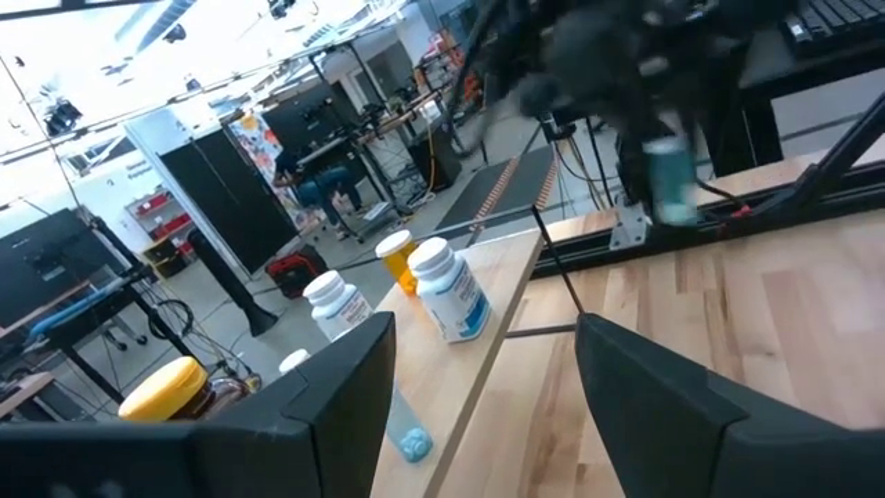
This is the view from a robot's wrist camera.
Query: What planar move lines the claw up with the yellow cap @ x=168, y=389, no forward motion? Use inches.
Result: left 6.6 inches, then down 4.0 inches
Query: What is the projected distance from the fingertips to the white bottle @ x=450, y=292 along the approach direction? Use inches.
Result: 9.4 inches
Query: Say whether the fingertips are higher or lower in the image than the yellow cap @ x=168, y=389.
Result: higher
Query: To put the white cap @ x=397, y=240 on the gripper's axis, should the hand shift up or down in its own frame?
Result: down
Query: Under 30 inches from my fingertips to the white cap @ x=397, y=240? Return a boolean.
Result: true
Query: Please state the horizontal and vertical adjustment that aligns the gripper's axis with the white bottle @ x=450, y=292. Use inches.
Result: left 0.3 inches, then down 4.0 inches
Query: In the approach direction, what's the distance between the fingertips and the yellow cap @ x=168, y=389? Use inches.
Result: 4.4 inches
